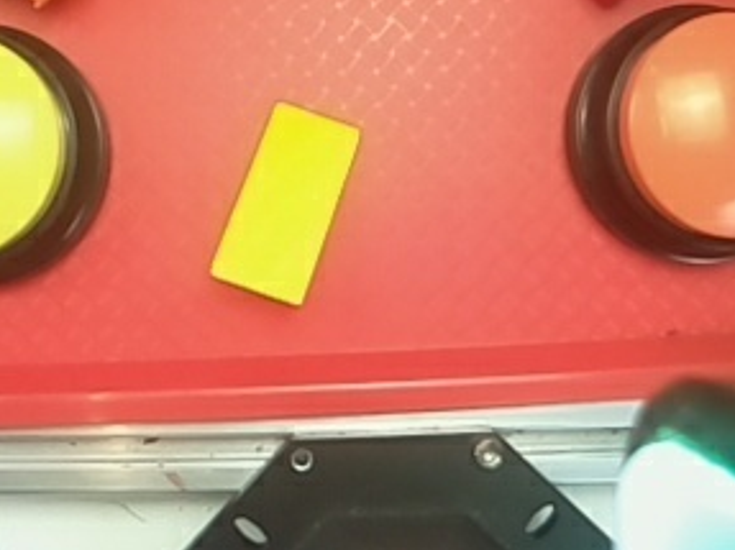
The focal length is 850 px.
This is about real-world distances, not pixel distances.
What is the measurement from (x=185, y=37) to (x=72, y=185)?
2.46 inches

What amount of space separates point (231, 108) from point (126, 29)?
0.143ft

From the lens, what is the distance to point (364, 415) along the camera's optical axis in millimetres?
274

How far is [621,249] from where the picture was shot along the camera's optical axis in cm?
28.3

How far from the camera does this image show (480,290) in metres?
0.280

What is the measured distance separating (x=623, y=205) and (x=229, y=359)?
13.4 cm

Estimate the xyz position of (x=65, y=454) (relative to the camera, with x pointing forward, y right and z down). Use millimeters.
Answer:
(273, -98, 59)

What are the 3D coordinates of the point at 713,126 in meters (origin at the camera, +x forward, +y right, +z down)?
(0.250, 0.103, -0.044)

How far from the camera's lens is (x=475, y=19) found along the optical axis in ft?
0.911

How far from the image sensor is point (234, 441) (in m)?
0.277

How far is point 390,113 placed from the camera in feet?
0.907

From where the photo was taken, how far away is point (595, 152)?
267mm

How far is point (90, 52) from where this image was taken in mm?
269

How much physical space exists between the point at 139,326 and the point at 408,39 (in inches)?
5.07

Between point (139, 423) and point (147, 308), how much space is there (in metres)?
0.036

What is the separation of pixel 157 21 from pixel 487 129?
0.115 meters

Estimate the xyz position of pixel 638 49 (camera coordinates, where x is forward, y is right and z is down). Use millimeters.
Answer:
(255, 83, -68)

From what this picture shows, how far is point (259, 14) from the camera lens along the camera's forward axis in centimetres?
27.3
